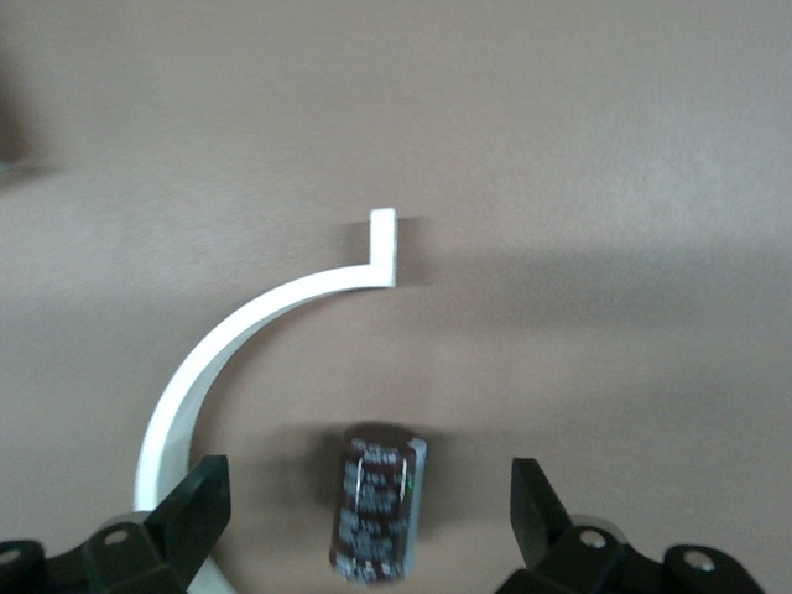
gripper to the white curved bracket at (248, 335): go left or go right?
Pretty sure it's left.
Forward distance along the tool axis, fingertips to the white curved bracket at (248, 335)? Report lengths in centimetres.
1.2 centimetres.
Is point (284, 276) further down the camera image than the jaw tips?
No.
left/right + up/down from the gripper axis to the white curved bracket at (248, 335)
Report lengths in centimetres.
It's 4.4 centimetres left and 4.9 centimetres up.
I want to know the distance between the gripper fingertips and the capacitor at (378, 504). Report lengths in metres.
Roughly 0.009 metres.
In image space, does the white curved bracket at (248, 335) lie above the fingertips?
Yes.
